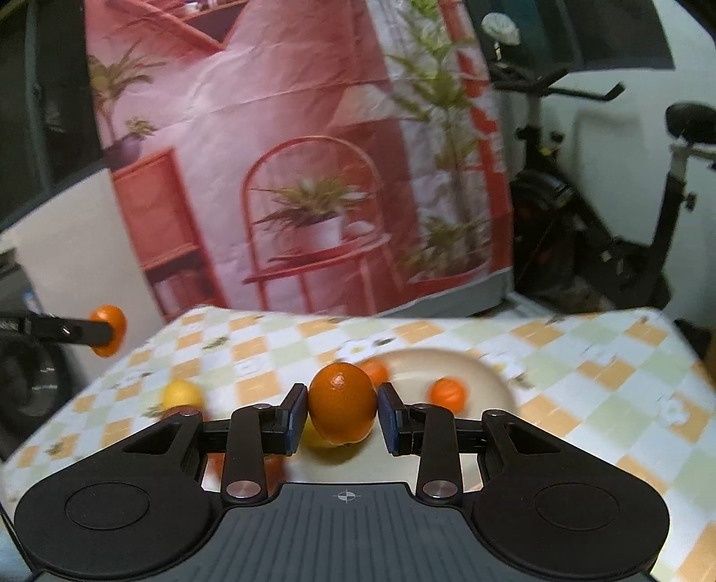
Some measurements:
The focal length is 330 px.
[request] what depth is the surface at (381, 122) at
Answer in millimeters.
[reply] ~877 millimeters
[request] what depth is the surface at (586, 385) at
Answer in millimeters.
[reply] ~263 millimeters
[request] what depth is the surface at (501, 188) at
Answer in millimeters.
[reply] ~1061 millimeters
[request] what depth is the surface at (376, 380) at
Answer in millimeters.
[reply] ~321 millimeters
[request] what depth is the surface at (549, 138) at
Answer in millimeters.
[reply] ~892 millimeters
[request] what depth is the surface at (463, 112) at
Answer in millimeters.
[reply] ~921 millimeters
